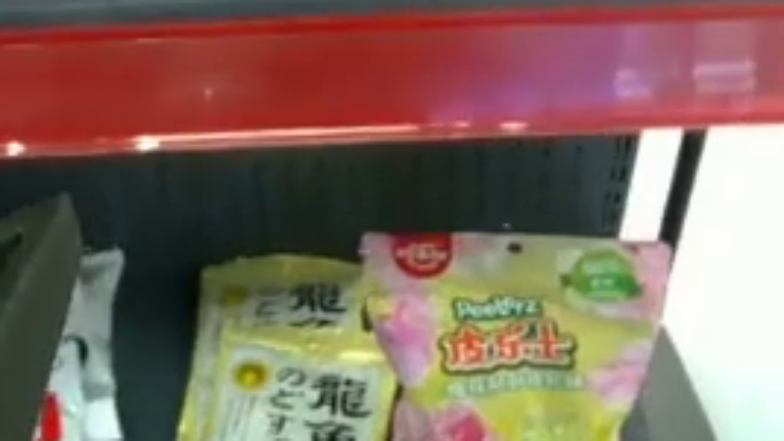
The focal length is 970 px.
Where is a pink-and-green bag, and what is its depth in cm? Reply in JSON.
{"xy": [518, 368], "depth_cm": 58.3}
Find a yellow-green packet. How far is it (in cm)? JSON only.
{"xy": [298, 439], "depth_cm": 66.1}
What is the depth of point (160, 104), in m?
0.301
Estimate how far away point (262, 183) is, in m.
0.754
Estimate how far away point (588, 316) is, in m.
0.555
